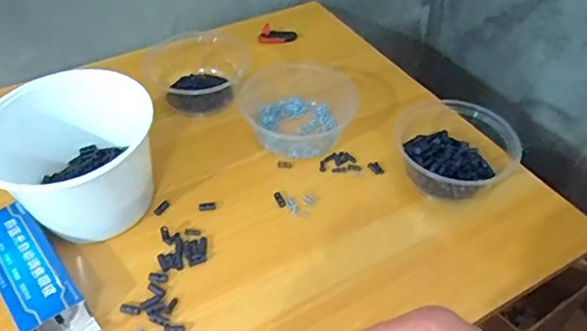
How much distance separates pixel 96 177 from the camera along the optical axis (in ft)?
1.628

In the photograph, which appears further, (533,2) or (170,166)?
(533,2)

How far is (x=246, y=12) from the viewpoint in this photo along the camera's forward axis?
0.867 meters

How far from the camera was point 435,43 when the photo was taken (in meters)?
1.090

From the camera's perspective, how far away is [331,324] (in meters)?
0.499

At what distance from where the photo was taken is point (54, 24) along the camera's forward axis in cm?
74.9

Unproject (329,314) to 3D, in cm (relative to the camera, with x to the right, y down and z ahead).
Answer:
(3.5, 14.2, 50.7)

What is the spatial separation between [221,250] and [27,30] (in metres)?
0.443

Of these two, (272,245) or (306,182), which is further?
(306,182)

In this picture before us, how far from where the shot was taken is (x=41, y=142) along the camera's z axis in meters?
0.569

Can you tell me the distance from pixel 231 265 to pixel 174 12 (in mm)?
453

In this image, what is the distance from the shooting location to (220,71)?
2.374 feet

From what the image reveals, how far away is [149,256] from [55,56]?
392mm

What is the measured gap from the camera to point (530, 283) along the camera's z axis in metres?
0.543

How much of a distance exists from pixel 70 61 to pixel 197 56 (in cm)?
20.4

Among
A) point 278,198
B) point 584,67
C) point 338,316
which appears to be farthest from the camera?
point 584,67

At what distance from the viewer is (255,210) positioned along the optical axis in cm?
57.9

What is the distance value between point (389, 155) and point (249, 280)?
0.221 meters

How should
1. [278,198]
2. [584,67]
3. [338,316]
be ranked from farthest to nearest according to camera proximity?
[584,67] → [278,198] → [338,316]

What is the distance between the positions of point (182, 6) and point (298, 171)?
0.363m

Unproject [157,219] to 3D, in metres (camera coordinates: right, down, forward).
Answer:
(-0.147, 0.058, 0.571)

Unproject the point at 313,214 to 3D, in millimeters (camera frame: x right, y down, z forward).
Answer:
(22, 53, 576)

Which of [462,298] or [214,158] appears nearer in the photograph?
[462,298]
